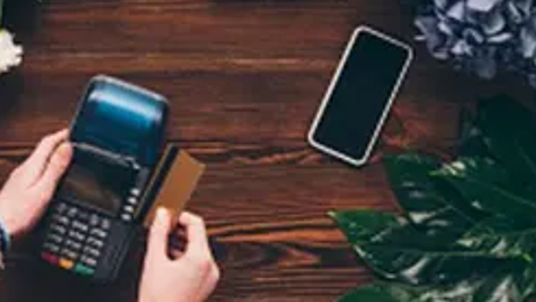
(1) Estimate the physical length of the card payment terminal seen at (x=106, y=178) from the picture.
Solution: Tip to tip, the card payment terminal seen at (x=106, y=178) measures about 0.6 feet.
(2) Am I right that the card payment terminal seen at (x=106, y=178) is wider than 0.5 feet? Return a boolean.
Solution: False
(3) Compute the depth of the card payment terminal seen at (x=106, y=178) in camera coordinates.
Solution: From the look of it, the card payment terminal seen at (x=106, y=178) is 5.3 feet from the camera.
